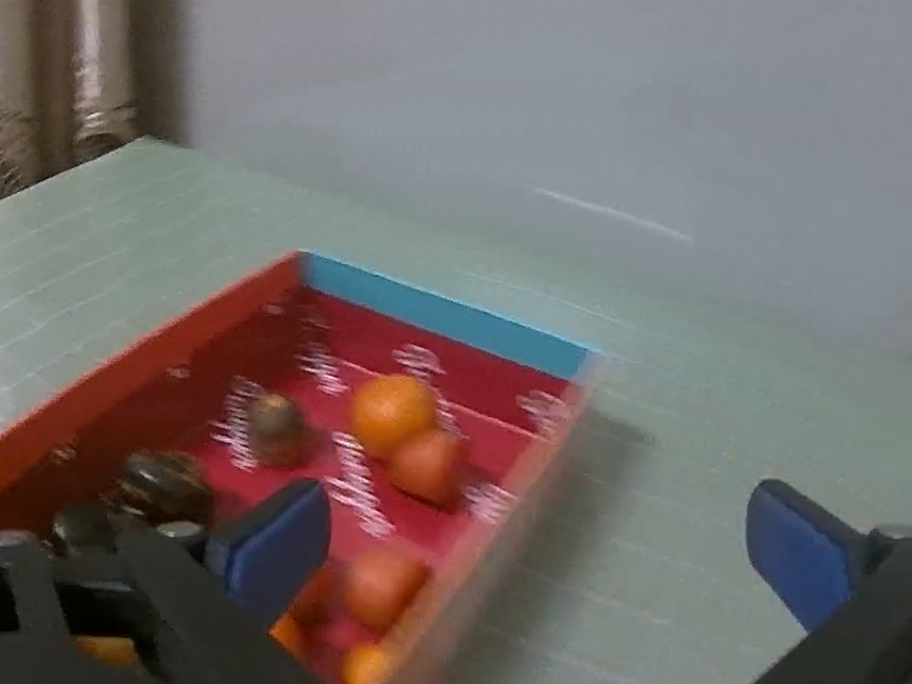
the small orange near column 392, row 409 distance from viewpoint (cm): 32
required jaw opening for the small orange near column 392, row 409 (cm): 4
